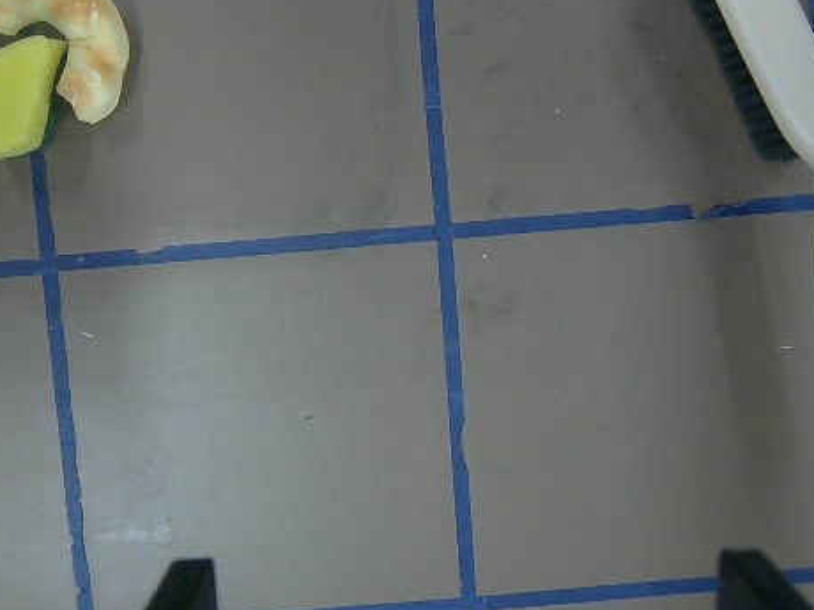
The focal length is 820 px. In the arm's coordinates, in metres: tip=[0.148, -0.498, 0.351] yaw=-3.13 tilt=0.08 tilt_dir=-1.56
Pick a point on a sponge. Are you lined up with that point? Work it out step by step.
Sponge: pixel (11, 99)
Going straight down, the gripper lands at: (423, 361)
Offset right in the image ≈ -0.238 m
Offset up in the image ≈ 0.160 m
Image right, in the arm's axes = (cos(yaw), sin(yaw)) = (cos(-3.13), sin(-3.13)) = (-1.000, -0.012)
Image up, in the arm's axes = (-sin(yaw), cos(yaw)) = (0.012, -1.000)
Move = offset right * image right + offset up * image up = -0.238 * (-1.000, -0.012) + 0.160 * (0.012, -1.000) = (0.240, -0.157) m
Target = tip + move = (0.148, -0.498) + (0.240, -0.157) = (0.388, -0.655) m
Distance to move = sqrt(0.240^2 + (-0.157)^2) = 0.287 m
Lined up (within 0.02 m)? 0.287 >= 0.02, so no
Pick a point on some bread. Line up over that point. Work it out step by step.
Bread: pixel (71, 20)
Going straight down, the gripper lands at: (423, 361)
Offset right in the image ≈ -0.203 m
Offset up in the image ≈ 0.205 m
Image right, in the arm's axes = (cos(yaw), sin(yaw)) = (cos(-3.13), sin(-3.13)) = (-1.000, -0.012)
Image up, in the arm's axes = (-sin(yaw), cos(yaw)) = (0.012, -1.000)
Move = offset right * image right + offset up * image up = -0.203 * (-1.000, -0.012) + 0.205 * (0.012, -1.000) = (0.205, -0.203) m
Target = tip + move = (0.148, -0.498) + (0.205, -0.203) = (0.353, -0.701) m
Distance to move = sqrt(0.205^2 + (-0.203)^2) = 0.289 m
Lined up to begin with (within 0.02 m)? 0.289 >= 0.02, so no
